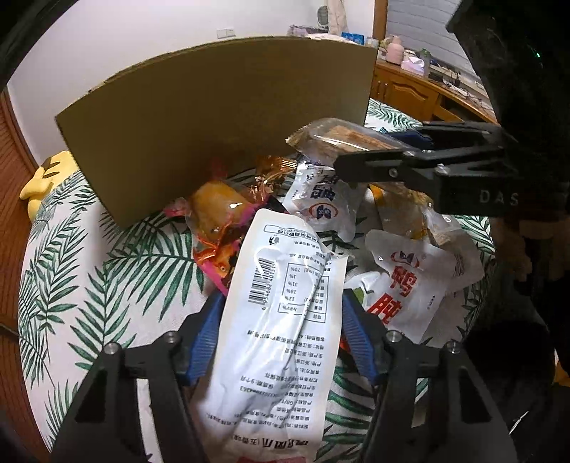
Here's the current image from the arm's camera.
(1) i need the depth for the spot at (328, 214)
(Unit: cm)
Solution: 15.4 cm, roughly.
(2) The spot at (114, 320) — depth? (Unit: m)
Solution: It's roughly 0.113 m from the lens.
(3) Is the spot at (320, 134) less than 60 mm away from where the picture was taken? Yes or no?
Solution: No.
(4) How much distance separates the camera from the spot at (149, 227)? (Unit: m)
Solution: Estimated at 0.163 m.
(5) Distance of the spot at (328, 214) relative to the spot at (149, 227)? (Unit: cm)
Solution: About 14.8 cm.
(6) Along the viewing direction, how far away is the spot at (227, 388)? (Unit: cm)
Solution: 8.2 cm.
